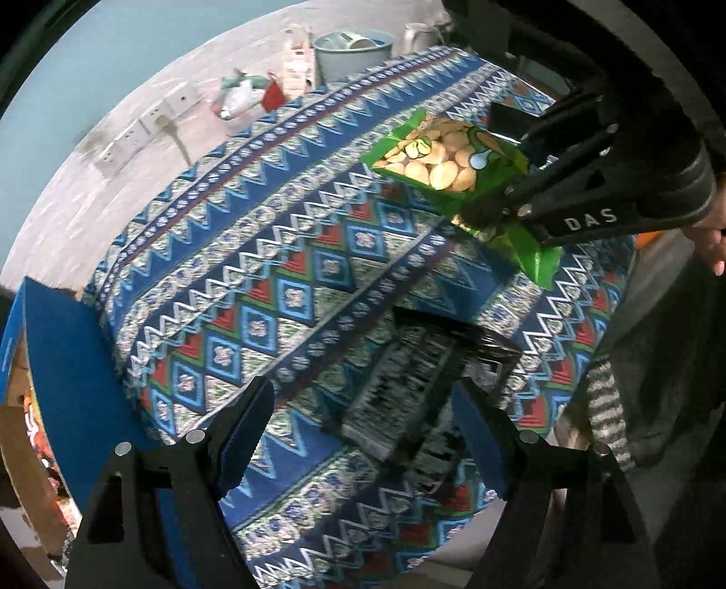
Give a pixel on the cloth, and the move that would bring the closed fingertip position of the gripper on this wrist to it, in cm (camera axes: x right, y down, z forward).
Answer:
[254, 281], offset (-8.0, -5.3, 6.9)

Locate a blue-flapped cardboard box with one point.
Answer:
(55, 363)

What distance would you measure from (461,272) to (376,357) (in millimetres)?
88

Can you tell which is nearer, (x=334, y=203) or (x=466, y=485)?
(x=466, y=485)

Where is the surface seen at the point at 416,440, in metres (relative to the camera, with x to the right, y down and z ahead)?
(0.029, 0.070, 0.131)

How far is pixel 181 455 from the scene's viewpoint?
6.0 cm

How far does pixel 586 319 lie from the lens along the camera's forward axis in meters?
0.152

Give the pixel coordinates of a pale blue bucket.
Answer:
(350, 55)

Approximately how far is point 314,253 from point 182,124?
2.298ft

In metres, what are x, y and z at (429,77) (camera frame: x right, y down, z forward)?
(0.088, -0.297, 0.263)

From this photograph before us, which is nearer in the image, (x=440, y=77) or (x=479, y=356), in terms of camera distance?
(x=479, y=356)

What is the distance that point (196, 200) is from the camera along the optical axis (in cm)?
22.1

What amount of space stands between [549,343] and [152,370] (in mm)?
287

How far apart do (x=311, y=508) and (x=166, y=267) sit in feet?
0.724

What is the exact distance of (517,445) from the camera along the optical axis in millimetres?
66

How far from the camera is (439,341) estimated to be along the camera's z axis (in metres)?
0.149

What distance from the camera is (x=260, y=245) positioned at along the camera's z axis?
210 millimetres

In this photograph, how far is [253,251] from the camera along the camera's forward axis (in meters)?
0.209

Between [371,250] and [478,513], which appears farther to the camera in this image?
[371,250]

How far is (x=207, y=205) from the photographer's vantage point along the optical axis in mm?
221
